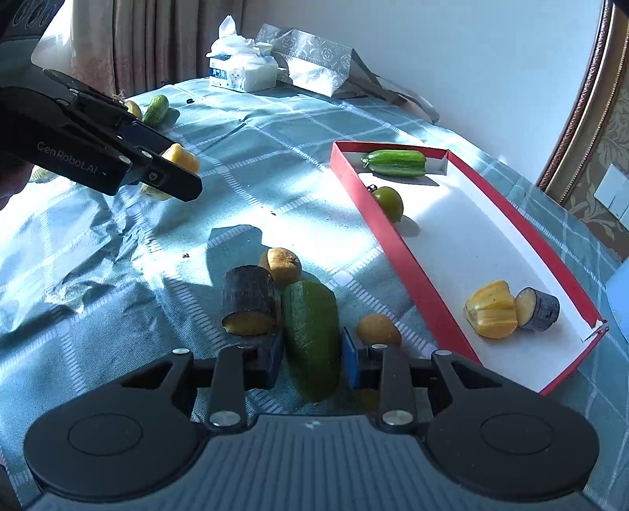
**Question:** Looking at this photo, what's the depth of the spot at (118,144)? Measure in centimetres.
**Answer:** About 11.1 centimetres from the camera.

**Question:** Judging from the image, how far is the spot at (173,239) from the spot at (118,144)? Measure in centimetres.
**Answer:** My estimate is 12.4 centimetres.

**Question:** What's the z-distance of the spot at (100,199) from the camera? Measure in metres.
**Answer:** Roughly 0.252 metres from the viewpoint.

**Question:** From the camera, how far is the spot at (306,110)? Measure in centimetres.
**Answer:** It's 46.9 centimetres away.

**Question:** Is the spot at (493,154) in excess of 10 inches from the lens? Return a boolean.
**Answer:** True

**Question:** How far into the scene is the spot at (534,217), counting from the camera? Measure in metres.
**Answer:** The camera is 0.356 metres from the spot at (534,217).

